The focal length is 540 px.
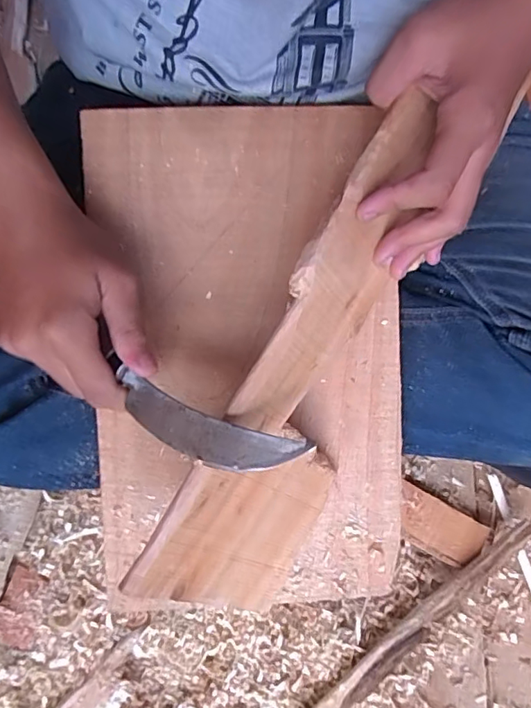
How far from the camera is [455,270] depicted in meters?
0.36

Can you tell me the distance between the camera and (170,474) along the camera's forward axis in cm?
35.5

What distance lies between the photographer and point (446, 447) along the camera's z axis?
392 millimetres

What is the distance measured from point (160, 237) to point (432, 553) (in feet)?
1.21

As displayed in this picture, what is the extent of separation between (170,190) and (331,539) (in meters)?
0.25

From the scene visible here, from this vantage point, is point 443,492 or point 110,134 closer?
point 110,134

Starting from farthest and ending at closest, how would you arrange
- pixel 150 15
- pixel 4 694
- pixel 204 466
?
pixel 4 694 > pixel 150 15 > pixel 204 466

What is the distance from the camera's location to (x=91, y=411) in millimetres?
369

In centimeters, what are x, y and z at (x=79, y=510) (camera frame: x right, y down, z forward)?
(-17.2, 14.4, 49.7)

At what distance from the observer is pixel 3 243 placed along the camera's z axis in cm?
29.2

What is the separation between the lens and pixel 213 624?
479mm

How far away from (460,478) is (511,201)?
271mm

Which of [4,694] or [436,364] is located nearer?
[436,364]

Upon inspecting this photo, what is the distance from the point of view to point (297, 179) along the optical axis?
349 millimetres

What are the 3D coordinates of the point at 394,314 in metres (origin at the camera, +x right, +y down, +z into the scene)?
(0.086, -0.027, 0.358)

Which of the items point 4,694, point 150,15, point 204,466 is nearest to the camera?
point 204,466

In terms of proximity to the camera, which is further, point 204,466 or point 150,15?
point 150,15

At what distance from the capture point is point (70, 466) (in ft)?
1.23

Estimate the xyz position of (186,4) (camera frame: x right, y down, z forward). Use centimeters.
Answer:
(-4.6, -20.4, 31.4)

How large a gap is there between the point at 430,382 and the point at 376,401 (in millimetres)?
38

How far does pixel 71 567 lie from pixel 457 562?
1.145 ft

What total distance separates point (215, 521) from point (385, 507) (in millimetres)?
134

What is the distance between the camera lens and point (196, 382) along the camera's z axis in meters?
0.35
